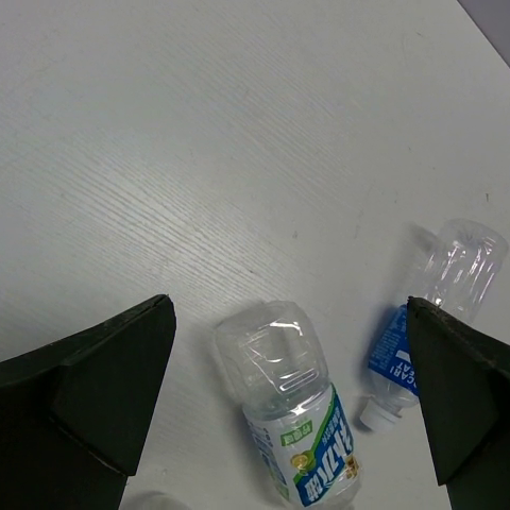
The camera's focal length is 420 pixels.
Imagine showing someone this image flipped left-to-right; which object would they see farther left, the blue label at [390, 358] or the green-and-white label at [307, 446]? Answer: the blue label
If a tool must reach the green-and-white label at [307, 446] from the side not facing the blue label at [390, 358], is that left or right, from the camera's view? Answer: left
